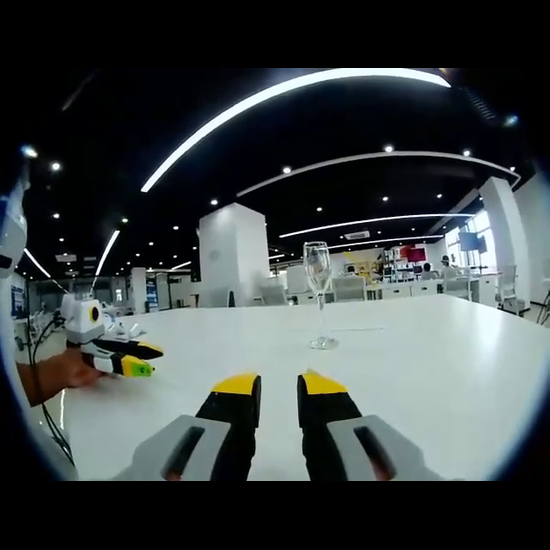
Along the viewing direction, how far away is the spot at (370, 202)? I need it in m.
3.51 metres
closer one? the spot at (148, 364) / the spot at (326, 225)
the spot at (148, 364)
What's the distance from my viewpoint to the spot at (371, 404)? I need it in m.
0.15 metres
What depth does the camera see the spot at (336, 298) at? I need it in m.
2.16 metres
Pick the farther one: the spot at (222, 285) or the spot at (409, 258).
the spot at (409, 258)
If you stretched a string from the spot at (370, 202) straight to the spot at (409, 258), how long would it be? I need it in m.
1.75 metres
